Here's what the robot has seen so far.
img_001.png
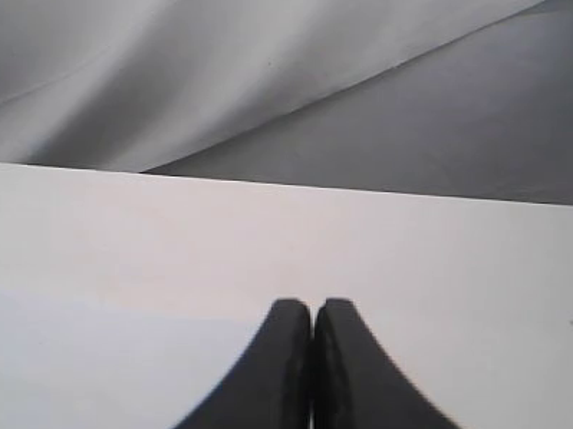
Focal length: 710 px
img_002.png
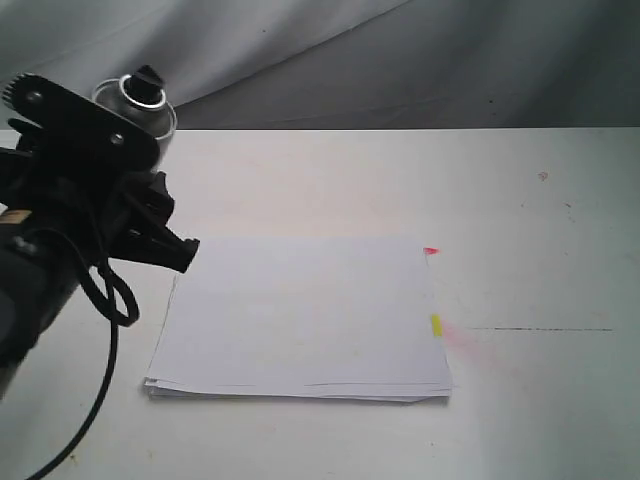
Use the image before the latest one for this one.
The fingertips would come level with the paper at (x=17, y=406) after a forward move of 27.6 centimeters.
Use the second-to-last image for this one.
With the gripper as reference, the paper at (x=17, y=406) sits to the left.
